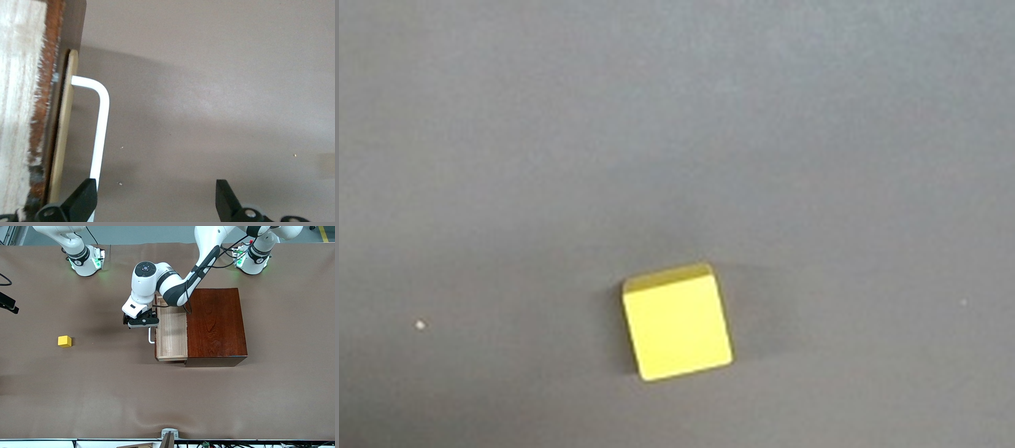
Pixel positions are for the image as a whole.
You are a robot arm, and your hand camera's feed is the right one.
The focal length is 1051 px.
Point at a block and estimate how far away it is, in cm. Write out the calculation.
Pixel: (680, 322)
Opposite edges: (665, 272), (688, 375)
Size in the image = √((688 − 665)² + (375 − 272)²) = 106 px
Real size ≈ 5.6 cm
Depth = focal length × real size ÷ size in the image = 1051 × 5.6 ÷ 106 = 55.5 cm
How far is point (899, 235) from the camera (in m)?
0.59
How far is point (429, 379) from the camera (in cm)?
61.1
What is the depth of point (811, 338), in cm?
59.9
